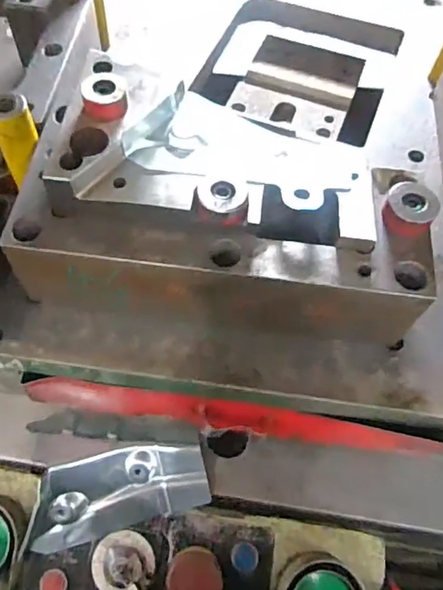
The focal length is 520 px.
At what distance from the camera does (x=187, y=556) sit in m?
0.562

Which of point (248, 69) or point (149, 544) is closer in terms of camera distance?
point (149, 544)

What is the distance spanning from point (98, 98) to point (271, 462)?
0.420 m

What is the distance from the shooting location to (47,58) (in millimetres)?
577

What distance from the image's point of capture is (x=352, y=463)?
1.972 feet

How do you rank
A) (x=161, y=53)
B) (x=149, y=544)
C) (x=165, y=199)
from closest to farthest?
(x=165, y=199) < (x=149, y=544) < (x=161, y=53)

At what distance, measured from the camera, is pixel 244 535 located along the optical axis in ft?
1.896

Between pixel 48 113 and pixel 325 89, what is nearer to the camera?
pixel 48 113

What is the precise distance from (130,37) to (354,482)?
0.671 meters

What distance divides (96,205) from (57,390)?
20.9 cm

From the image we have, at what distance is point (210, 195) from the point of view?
0.435 metres

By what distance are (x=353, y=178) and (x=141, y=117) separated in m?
0.204

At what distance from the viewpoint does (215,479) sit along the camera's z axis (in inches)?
23.17

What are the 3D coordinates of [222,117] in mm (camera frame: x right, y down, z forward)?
(1, -188, 540)

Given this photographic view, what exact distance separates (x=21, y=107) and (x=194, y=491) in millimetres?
439

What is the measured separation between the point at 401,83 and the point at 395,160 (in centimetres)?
18.3

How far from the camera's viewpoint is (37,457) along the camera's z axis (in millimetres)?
588

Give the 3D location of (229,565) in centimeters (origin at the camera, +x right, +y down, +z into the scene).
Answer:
(0.7, 29.1, 56.6)

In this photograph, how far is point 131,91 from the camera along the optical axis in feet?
1.510

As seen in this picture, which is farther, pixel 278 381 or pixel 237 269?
pixel 278 381

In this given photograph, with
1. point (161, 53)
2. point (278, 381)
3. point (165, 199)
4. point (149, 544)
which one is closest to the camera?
point (165, 199)

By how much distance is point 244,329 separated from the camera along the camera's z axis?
508 mm

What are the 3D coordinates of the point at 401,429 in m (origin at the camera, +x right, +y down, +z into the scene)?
(0.177, 0.133, 0.527)
